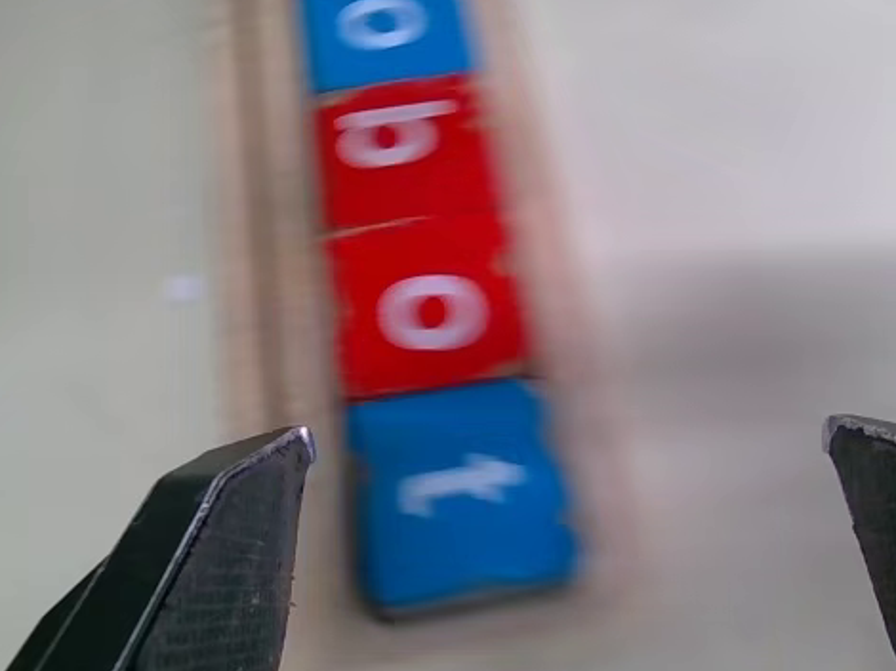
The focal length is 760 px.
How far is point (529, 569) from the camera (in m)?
0.11
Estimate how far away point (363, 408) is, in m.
0.12
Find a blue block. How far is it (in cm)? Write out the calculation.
Position in the image: (384, 20)
Opposite edges: (306, 31), (457, 10)
Apparent size = √((457 − 306)² + (31 − 10)²) = 152 px
Real size ≈ 3.0 cm
Depth = focal length × real size / apparent size = 760 × 3.0 / 152 = 15.0 cm
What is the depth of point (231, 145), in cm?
15.0
